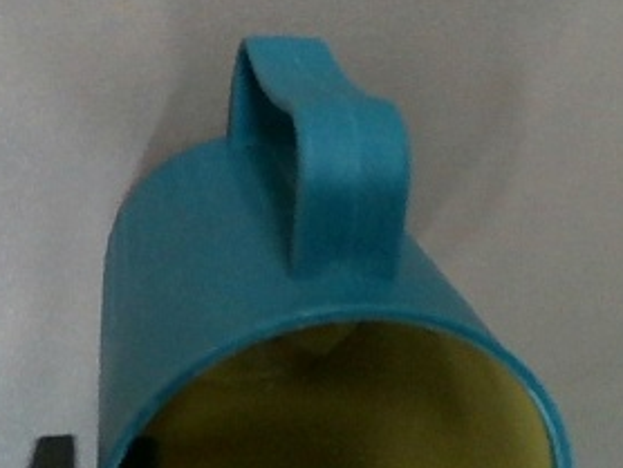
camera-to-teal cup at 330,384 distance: 8.8 inches.
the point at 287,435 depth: 8.4 inches.
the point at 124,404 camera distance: 5.3 inches.
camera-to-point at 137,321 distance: 6.0 inches.
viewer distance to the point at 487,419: 7.1 inches.
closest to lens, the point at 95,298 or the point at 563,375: The point at 95,298.
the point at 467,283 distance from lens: 9.4 inches.
